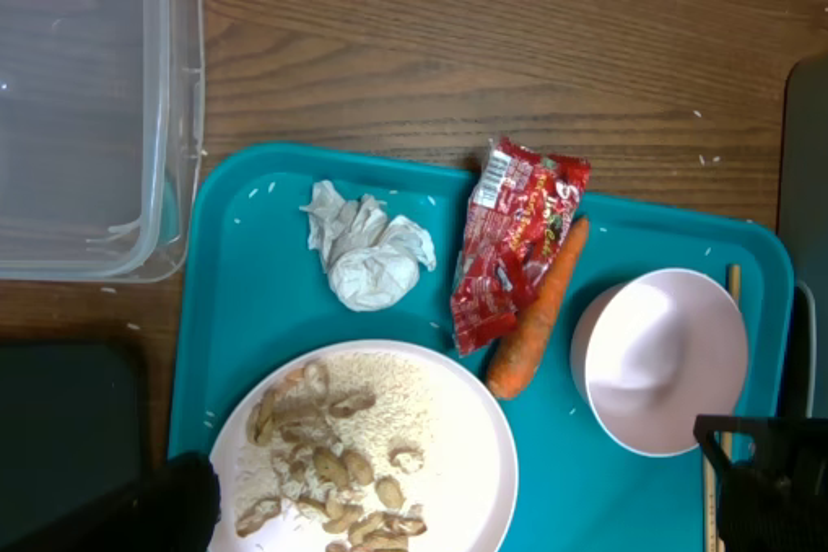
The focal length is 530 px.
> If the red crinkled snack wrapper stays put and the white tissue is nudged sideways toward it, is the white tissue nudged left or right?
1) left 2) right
2
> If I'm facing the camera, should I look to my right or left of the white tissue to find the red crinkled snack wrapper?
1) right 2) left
2
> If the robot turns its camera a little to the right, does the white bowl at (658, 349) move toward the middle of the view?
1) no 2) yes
2
